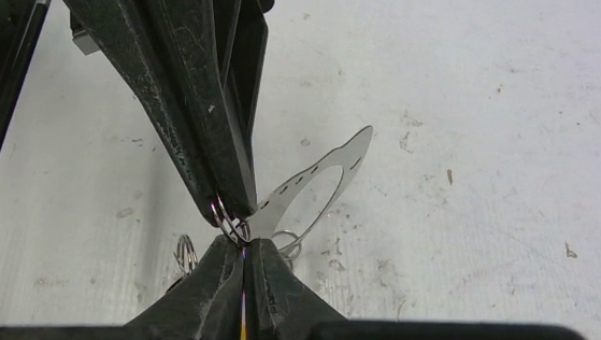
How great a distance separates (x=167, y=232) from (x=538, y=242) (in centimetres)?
25.7

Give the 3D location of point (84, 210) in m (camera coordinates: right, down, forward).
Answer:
(-0.157, 0.029, 0.324)

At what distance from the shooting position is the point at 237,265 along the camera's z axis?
0.12 m

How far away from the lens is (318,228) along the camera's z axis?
1.080ft

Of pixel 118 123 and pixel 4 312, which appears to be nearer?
pixel 4 312

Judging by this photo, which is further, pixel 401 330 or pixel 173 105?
pixel 173 105

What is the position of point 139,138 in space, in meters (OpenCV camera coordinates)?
(-0.127, -0.025, 0.357)

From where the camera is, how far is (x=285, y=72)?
39.9 centimetres

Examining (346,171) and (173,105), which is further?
(346,171)

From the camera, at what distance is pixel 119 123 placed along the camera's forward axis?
363 mm

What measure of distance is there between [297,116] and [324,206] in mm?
81

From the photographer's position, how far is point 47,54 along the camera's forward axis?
1.298 ft

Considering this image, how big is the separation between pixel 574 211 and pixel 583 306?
0.227 ft

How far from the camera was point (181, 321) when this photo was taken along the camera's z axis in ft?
0.25

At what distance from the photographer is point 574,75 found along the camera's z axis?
41.5 centimetres

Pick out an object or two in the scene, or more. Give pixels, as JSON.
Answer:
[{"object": "keyring", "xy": [323, 174]}]

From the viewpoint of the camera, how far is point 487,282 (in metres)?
0.32

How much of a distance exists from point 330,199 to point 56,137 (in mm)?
220
